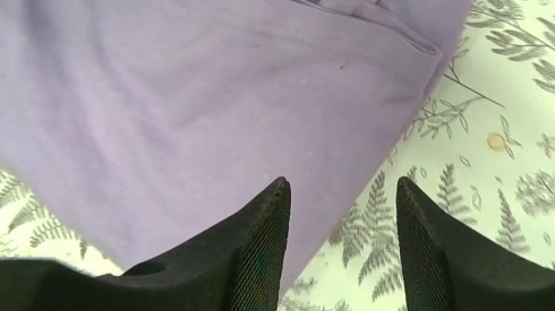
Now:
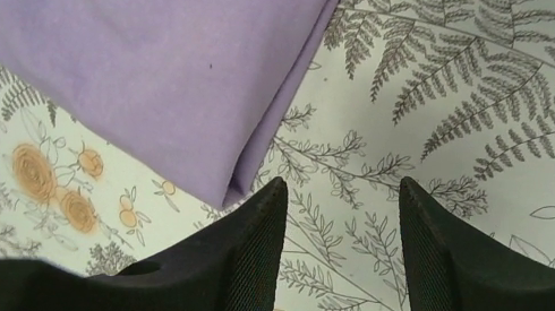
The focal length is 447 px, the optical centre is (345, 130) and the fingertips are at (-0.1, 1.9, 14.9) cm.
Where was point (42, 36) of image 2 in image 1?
[104, 206]
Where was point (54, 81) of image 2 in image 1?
[109, 240]
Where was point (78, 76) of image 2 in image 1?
[130, 240]
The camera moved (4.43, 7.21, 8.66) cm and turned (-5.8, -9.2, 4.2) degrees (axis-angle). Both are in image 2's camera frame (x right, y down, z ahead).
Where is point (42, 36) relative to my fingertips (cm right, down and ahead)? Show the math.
In image 1: (104, 206)
Lens distortion: small
With the camera's turn undone = (104, 206) rotated by (5.8, 9.2, -4.2) degrees = (196, 170)
Disparity in x = 196 - 42 = 154 px
Pixels from centre = 196 - 345 = -149 px
Depth = (focal length · move right - pixels from centre · move ahead) / disparity = (447 · 4.43 - (-149) · 8.66) / 154 = (1980.21 - (-1290.34)) / 154 = 3270.55 / 154 = 21.2 cm
Right of the camera ≈ -14.6 cm
Down from the camera ≈ -4.5 cm
Offset = (right, down, depth) - fingertips = (-14.6, -4.5, 21.2) - (-0.1, 1.9, 14.9) = (-14.5, -6.4, 6.3) cm
Would closing now pinch that exact spot? no
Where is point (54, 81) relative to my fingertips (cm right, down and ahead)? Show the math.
In image 1: (109, 240)
Lens distortion: small
With the camera's turn undone = (109, 240) rotated by (5.8, 9.2, -4.2) degrees = (204, 200)
Disparity in x = 204 - 54 = 150 px
Pixels from centre = 204 - 345 = -141 px
Depth = (focal length · move right - pixels from centre · move ahead) / disparity = (447 · 4.43 - (-141) · 8.66) / 150 = (1980.21 - (-1221.06)) / 150 = 3201.27 / 150 = 21.3 cm
Right of the camera ≈ -14.1 cm
Down from the camera ≈ -2.4 cm
Offset = (right, down, depth) - fingertips = (-14.1, -2.4, 21.3) - (-0.1, 1.9, 14.9) = (-14.0, -4.3, 6.4) cm
Would closing now pinch that exact spot? no
